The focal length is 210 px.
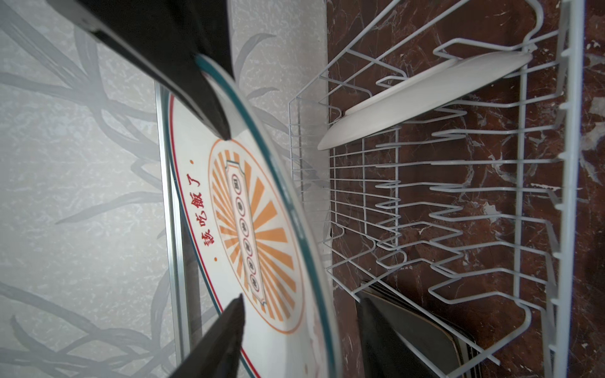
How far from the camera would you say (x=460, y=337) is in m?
0.24

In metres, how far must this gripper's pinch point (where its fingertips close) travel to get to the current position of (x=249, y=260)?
0.06

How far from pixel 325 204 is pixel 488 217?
0.41m

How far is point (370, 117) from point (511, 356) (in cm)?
29.0

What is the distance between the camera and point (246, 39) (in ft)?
1.73

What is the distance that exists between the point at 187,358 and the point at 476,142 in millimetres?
320

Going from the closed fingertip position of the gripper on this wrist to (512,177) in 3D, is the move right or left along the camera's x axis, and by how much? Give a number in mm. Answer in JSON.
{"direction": "right", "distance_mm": 221}

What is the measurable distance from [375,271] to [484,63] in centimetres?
37.3

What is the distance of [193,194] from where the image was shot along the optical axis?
0.646 ft

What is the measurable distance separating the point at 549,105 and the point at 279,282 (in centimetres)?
27.8

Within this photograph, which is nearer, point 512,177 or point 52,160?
point 512,177

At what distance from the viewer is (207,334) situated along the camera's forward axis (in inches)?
2.80

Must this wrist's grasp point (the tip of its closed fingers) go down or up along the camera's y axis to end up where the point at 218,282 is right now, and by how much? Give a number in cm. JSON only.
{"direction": "down", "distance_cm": 3.1}

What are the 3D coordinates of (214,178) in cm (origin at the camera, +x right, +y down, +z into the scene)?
(-6.5, -0.7, 15.9)

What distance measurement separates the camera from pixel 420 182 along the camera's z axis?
32.1 centimetres

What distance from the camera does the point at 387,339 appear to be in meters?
0.07

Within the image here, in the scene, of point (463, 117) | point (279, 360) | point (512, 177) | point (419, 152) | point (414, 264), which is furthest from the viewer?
point (414, 264)

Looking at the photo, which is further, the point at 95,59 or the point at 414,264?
the point at 95,59

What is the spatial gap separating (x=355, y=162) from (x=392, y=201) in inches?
5.13

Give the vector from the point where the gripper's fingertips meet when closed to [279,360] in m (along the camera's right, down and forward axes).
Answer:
(-0.011, 0.040, 0.025)

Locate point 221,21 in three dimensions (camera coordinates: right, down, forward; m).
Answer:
(-0.032, -0.062, 0.084)

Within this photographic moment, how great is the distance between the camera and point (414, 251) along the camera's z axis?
341mm

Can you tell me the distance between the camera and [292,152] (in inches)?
23.05

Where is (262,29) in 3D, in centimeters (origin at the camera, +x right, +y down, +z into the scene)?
(-10.0, -37.8, 53.9)

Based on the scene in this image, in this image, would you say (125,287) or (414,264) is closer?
(414,264)

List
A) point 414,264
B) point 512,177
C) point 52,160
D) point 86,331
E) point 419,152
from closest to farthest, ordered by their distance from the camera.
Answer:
point 512,177 → point 419,152 → point 414,264 → point 52,160 → point 86,331

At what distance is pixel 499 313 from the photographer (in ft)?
0.78
